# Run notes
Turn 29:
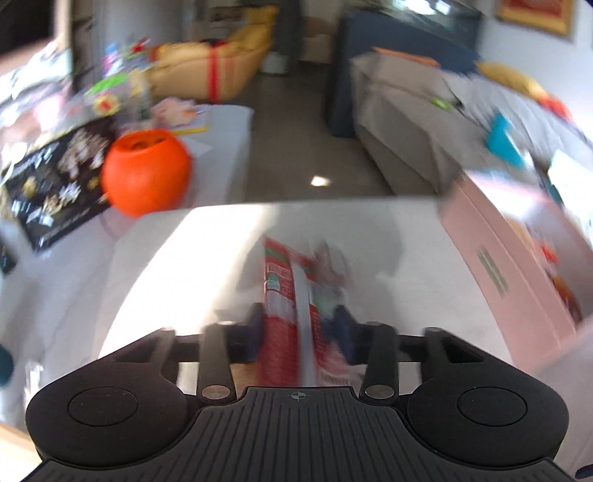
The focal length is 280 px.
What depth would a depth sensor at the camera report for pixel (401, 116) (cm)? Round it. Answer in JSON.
{"value_cm": 108}

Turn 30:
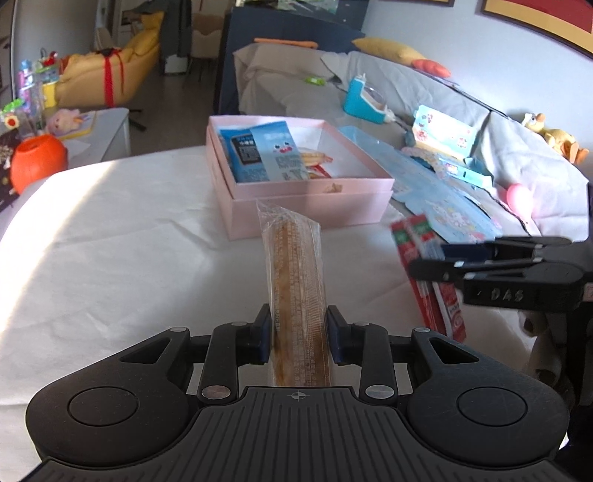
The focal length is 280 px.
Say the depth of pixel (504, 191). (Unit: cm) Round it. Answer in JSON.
{"value_cm": 77}

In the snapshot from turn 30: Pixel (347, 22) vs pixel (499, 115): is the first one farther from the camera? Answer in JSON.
{"value": true}

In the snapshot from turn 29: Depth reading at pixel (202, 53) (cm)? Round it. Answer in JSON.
{"value_cm": 117}

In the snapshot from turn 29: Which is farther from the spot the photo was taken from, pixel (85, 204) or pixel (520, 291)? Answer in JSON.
{"value": "pixel (85, 204)"}

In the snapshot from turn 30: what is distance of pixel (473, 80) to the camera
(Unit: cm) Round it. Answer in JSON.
{"value_cm": 102}

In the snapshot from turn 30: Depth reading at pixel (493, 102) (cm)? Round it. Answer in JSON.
{"value_cm": 96}

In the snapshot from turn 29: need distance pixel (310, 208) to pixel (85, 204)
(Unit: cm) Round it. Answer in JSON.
{"value_cm": 41}

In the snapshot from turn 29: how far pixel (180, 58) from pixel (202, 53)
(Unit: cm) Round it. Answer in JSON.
{"value_cm": 13}

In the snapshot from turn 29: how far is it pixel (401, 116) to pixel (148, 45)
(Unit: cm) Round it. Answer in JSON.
{"value_cm": 358}

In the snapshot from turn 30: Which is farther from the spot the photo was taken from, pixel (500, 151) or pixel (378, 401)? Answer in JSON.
{"value": "pixel (500, 151)"}

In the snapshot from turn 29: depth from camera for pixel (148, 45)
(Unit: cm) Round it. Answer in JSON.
{"value_cm": 257}

